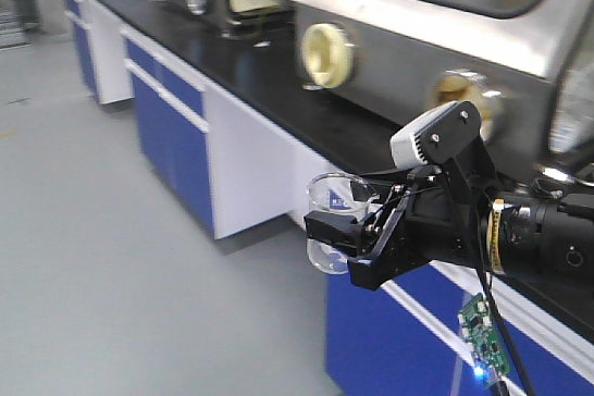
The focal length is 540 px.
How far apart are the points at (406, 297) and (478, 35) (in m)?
0.519
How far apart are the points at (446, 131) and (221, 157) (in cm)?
153.7
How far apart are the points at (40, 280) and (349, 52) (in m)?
1.453
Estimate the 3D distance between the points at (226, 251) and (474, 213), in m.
1.739
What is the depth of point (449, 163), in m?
0.358
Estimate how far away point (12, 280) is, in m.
1.874
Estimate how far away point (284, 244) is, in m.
2.034
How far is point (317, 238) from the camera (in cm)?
43.9
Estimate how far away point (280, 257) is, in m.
2.005
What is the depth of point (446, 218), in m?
0.369
